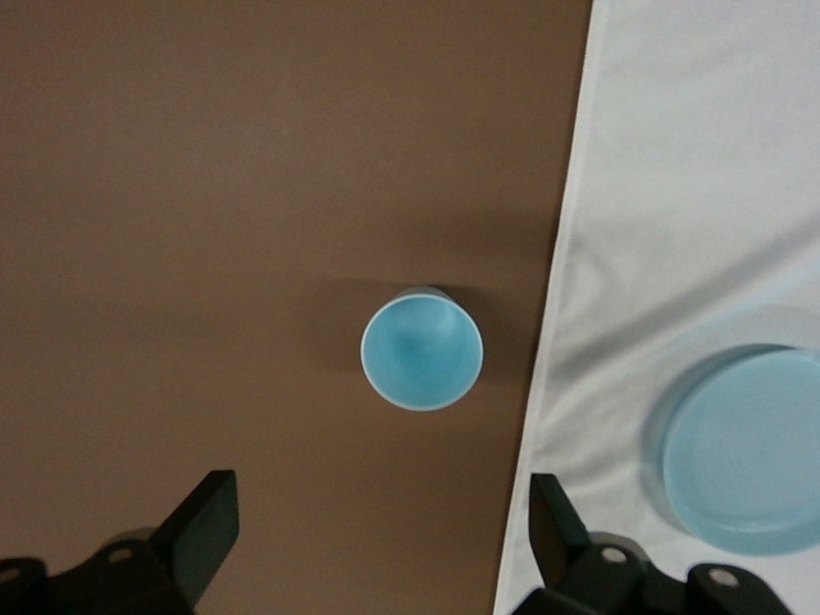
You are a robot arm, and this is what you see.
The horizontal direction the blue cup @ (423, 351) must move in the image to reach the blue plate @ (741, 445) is right.
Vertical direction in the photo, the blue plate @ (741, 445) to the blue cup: up.
